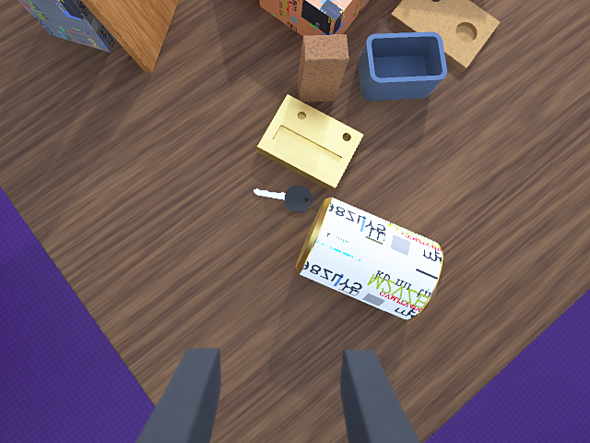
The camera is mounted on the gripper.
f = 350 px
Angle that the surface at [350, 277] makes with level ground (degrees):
41
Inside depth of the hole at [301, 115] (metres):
0.006
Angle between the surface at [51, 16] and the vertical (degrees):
0
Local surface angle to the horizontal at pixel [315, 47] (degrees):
0
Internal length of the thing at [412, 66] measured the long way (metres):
0.068
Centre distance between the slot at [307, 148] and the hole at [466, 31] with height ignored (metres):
0.225
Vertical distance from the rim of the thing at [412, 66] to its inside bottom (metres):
0.032
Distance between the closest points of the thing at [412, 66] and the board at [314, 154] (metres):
0.044
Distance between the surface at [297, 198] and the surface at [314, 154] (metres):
0.047
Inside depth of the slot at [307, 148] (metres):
0.003
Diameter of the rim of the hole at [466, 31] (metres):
0.024
